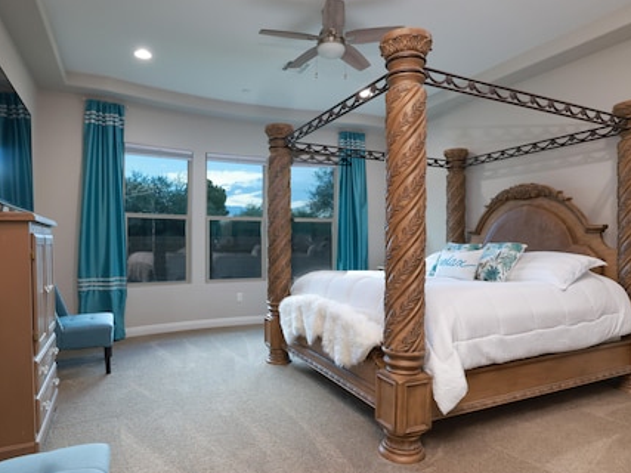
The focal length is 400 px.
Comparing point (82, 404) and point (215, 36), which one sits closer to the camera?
point (82, 404)

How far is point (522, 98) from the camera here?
417 cm

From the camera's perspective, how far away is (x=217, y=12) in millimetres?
2961

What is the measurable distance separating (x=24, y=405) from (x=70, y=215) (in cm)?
291

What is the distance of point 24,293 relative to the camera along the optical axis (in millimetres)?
1787

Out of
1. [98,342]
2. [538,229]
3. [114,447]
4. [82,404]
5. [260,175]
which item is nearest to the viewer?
[114,447]

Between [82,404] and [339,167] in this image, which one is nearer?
[82,404]

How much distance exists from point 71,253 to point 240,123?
2571mm

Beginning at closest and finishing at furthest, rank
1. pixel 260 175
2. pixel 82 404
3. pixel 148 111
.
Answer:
1. pixel 82 404
2. pixel 148 111
3. pixel 260 175

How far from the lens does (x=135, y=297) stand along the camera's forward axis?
14.9 feet

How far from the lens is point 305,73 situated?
4000 millimetres

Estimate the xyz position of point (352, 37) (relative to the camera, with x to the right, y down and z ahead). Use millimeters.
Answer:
(247, -1378, 2788)

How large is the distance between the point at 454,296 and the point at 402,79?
1.26 meters

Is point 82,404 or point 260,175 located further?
point 260,175

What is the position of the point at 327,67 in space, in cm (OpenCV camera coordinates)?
(10, -163, 386)

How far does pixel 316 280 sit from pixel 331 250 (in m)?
2.51

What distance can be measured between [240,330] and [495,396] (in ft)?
10.4

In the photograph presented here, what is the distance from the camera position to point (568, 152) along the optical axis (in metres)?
3.77

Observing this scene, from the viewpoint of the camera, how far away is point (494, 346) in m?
2.36

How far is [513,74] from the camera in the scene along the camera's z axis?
13.0 feet

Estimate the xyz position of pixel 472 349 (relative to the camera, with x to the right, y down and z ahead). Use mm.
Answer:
(874, 638, 2273)

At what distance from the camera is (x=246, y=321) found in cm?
520

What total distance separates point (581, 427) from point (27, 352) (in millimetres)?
3098
